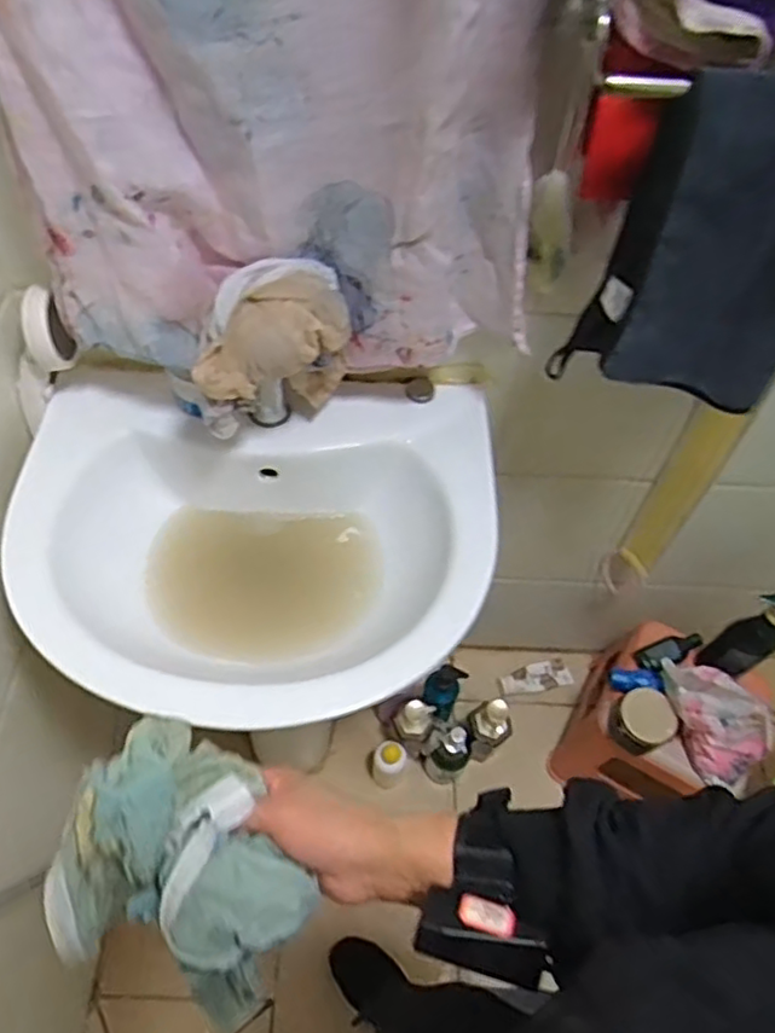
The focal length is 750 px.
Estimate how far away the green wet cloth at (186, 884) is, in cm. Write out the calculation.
Edges: (170, 719), (68, 964)
Physical span ≈ 16.0 cm
Span in the image = sqrt((170 - 68)^2 + (964 - 719)^2) = 265 px
Depth = focal length * physical span / span in the image = 750 * 16.0 / 265 = 45.3 cm
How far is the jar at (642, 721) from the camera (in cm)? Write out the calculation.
Edges: (607, 721), (678, 721)
Physical span ≈ 11.5 cm
Span in the image = 678 - 607 = 71 px
Depth = focal length * physical span / span in the image = 750 * 11.5 / 71 = 121.5 cm
